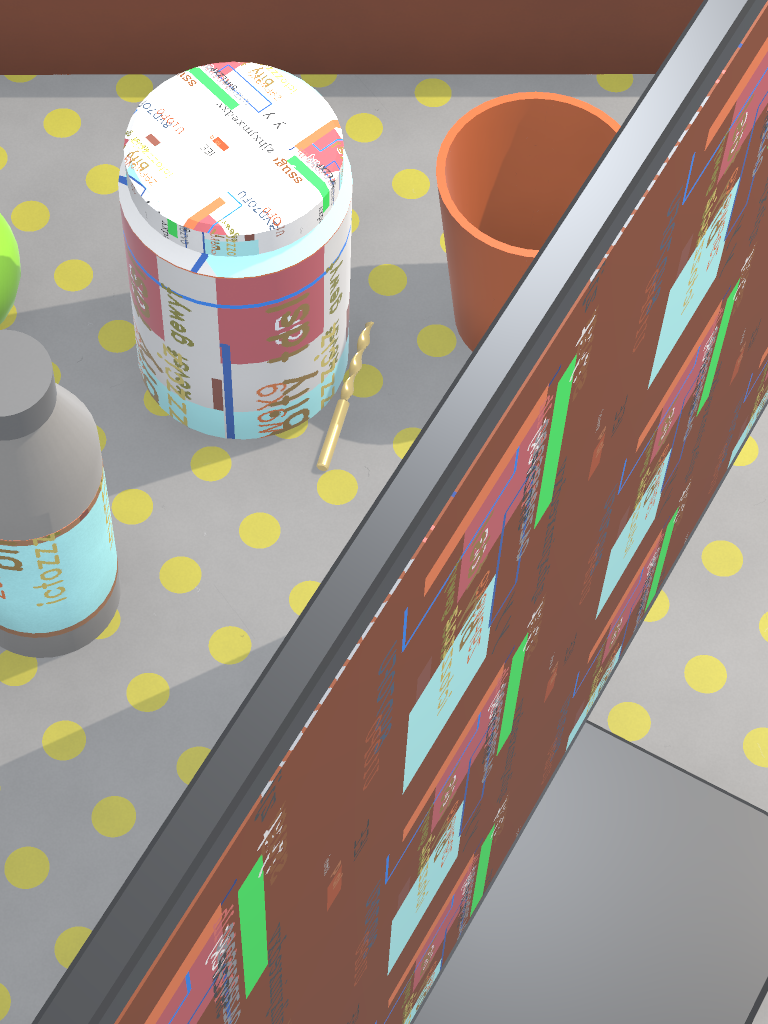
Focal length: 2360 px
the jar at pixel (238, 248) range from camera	73 cm
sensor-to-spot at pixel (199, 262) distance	74 cm
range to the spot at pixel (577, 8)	88 cm
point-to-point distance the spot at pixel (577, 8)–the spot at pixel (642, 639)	25 cm
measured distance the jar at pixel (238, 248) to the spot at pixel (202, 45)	19 cm
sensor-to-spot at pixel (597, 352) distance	43 cm
